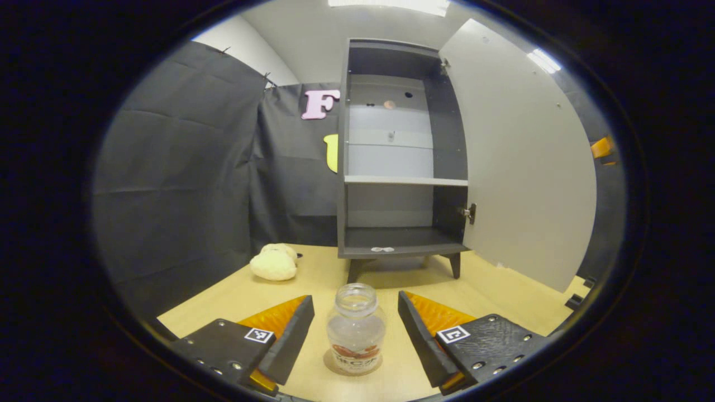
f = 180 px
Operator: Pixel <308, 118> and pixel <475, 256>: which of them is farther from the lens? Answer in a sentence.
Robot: Of the pair pixel <308, 118> and pixel <475, 256>, the one farther out is pixel <308, 118>.
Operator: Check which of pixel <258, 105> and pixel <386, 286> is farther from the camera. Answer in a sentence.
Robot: Of pixel <258, 105> and pixel <386, 286>, the more distant from the viewpoint is pixel <258, 105>.
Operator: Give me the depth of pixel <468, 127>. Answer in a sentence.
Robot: Along the camera's viewing axis, pixel <468, 127> is 17.7 inches out.
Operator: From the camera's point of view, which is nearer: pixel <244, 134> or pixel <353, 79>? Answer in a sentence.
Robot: Of the two, pixel <244, 134> and pixel <353, 79>, the one nearest the camera is pixel <353, 79>.
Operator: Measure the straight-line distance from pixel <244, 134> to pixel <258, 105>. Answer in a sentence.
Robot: A straight line from pixel <244, 134> to pixel <258, 105> would be 16.0 inches long.
